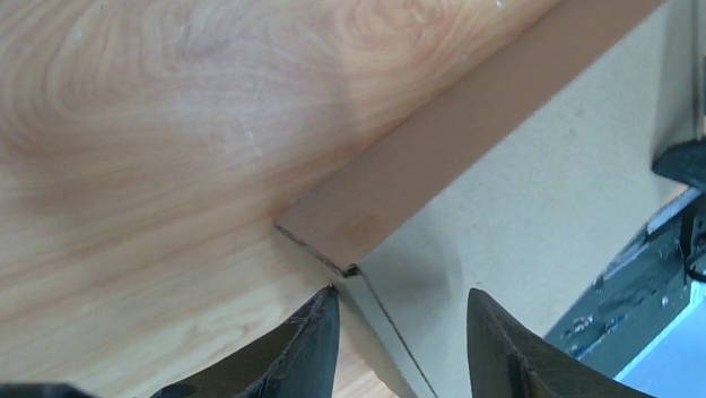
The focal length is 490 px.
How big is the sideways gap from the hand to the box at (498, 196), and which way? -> Right by 3 cm.
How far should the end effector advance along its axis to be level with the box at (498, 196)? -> 3 cm.
